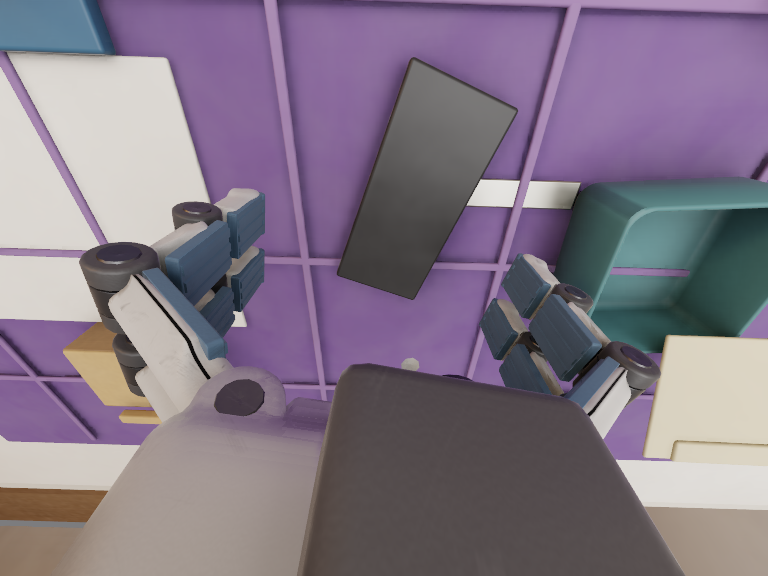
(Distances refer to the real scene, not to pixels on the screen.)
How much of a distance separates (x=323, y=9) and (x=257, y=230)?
4.37 inches

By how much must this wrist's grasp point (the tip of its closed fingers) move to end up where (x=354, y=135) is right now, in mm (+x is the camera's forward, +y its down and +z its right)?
(20, -77, -18)

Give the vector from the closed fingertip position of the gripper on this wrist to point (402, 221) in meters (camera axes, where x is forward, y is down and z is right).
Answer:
(0.032, -0.030, 0.010)

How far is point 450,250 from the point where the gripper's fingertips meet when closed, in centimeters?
7.6

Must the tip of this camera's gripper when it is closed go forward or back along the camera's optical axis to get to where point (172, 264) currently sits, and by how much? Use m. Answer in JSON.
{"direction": "back", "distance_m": 0.071}

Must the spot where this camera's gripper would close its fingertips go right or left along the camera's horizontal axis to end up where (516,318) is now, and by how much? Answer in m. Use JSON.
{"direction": "right", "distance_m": 0.065}

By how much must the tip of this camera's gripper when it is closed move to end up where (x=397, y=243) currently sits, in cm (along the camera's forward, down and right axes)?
(4.1, -1.8, 0.8)

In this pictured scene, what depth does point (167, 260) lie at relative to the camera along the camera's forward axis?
0.256 feet

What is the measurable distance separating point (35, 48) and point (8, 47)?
0.043ft

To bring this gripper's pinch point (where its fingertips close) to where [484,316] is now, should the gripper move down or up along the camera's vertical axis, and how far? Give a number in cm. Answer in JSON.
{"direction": "down", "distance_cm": 2.7}

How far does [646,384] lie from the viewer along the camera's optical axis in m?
0.086

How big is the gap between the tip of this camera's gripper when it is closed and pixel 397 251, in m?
0.047

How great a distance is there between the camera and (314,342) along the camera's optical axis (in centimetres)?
25.3

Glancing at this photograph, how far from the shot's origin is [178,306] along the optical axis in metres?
0.065

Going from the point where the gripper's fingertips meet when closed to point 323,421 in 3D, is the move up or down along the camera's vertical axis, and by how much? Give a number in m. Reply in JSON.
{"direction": "down", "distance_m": 0.035}

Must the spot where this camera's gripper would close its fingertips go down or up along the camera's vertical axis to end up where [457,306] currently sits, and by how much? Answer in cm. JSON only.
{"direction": "down", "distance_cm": 2.6}

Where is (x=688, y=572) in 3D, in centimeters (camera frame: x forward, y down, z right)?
(129.5, 125.4, 134.2)

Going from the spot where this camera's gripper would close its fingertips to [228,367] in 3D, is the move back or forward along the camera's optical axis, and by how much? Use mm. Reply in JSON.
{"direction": "back", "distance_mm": 87}

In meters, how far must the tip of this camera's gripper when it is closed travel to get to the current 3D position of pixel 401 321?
0.104

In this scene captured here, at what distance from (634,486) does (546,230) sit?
47.1 cm
